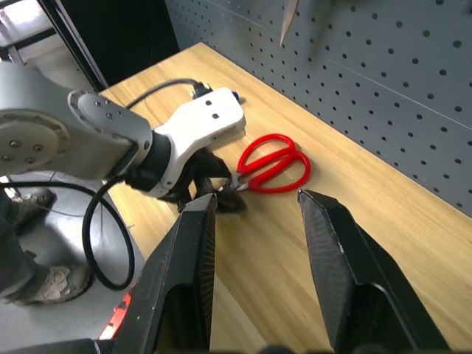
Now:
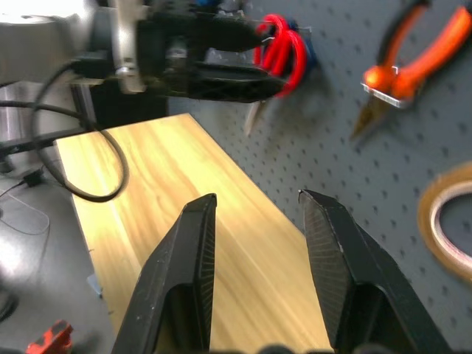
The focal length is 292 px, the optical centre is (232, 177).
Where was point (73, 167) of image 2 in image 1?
hidden
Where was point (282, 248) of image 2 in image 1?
[353, 174]
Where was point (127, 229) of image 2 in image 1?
hidden
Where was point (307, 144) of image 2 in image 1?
[372, 29]
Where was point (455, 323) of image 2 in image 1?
out of view
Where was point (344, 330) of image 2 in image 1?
on the gripper
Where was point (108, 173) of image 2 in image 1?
hidden
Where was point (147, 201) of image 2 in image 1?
hidden
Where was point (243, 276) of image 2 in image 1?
hidden
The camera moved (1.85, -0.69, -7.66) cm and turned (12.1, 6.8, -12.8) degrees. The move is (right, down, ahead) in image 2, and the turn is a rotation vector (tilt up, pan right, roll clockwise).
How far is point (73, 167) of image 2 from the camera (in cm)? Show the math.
In image 1: hidden, so can't triangulate
Depth by eye: about 50.8 cm
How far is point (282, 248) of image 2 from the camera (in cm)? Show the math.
In image 1: (353, 174)
Lens distortion: small
With the camera's turn undone = (353, 174) rotated by (-12.1, -6.8, 12.8) degrees = (308, 258)
Parallax in x = 308 - 282 = 26 px
Pixels from centre = 308 - 232 = 76 px
Depth = (focal length * move right - pixels from centre * move ahead) / parallax = (292 * 1.85 - 76 * (-7.66)) / 26 = (540.2 - (-582.16)) / 26 = 1122.36 / 26 = 43.2 cm
